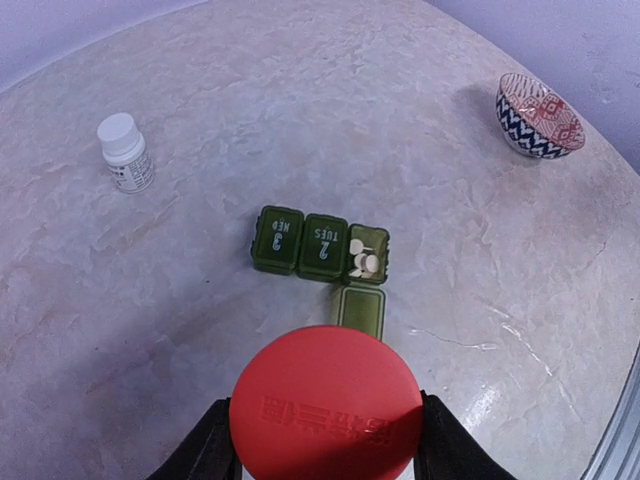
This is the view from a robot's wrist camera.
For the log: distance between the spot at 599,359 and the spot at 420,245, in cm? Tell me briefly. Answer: The 3D distance between the spot at 599,359 and the spot at 420,245 comes to 20.5 cm.
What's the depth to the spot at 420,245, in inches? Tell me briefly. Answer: Looking through the camera, the spot at 420,245 is about 10.5 in away.
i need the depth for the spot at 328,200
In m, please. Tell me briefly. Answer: The distance between the lens and the spot at 328,200 is 0.274 m.
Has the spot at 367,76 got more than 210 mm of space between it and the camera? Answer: Yes
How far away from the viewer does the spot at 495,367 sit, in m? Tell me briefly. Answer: The depth of the spot at 495,367 is 0.225 m.
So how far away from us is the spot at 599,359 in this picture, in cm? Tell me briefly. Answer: In this image, the depth of the spot at 599,359 is roughly 23.7 cm.
